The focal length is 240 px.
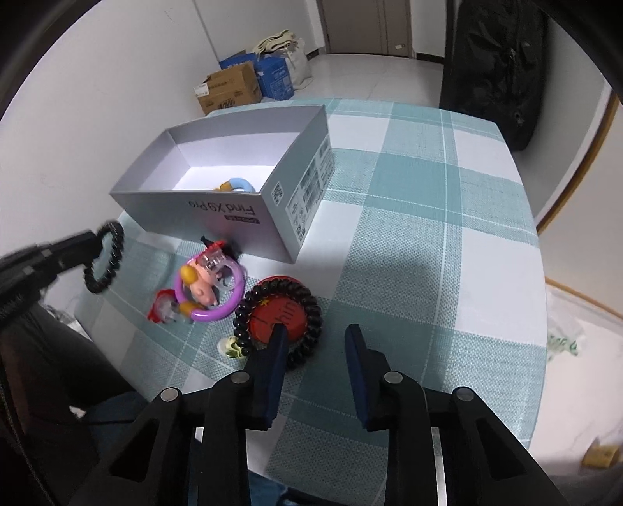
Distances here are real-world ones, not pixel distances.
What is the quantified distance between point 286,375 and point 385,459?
72mm

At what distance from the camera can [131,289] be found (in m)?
0.171

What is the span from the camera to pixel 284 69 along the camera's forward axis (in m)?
0.988

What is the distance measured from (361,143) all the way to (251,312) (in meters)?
0.181

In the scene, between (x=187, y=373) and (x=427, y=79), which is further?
(x=427, y=79)

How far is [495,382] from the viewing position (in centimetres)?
9.6

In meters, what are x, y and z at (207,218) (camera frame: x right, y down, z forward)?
(-0.067, -0.031, 0.135)

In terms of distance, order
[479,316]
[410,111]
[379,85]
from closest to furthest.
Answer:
[479,316] → [410,111] → [379,85]

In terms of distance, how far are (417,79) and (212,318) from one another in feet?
6.089

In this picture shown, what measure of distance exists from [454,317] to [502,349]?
0.129 feet

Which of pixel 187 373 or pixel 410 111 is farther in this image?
pixel 410 111

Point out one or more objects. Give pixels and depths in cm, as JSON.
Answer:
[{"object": "checked tablecloth", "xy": [428, 195], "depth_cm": 16.3}, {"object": "red disc", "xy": [277, 315], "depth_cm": 13.2}]

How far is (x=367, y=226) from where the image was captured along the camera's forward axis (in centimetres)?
15.9

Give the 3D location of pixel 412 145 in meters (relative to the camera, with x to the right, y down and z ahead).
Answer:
(0.091, -0.118, 0.194)

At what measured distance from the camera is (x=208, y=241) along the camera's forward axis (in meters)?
0.153

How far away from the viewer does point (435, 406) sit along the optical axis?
0.061m

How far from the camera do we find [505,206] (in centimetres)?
14.5

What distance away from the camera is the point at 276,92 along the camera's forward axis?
1034 millimetres
